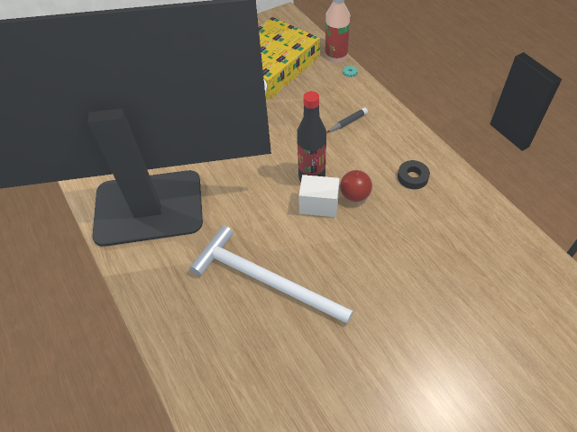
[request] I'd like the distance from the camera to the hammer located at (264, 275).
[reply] 978 millimeters
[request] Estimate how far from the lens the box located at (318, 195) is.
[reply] 1036 millimeters
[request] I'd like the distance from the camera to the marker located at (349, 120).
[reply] 1231 millimeters
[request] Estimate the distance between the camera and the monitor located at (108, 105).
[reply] 883 millimeters
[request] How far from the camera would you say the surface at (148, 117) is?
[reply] 915 millimeters
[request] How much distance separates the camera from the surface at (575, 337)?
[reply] 901 millimeters
